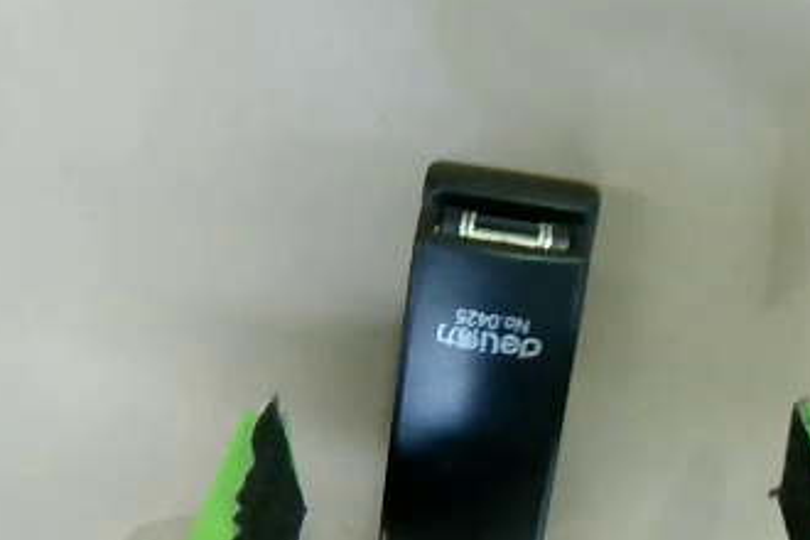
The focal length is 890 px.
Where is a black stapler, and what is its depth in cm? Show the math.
Position in the image: (477, 450)
Edge pixels: (391, 436), (556, 460)
Apparent span = √((556 − 391)² + (460 − 436)²) = 167 px
Real span ≈ 2.7 cm
Distance = focal length × real span / apparent span = 890 × 2.7 / 167 = 14.4 cm
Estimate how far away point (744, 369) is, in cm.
17.8
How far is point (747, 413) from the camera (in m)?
0.181
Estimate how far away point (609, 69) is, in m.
0.161
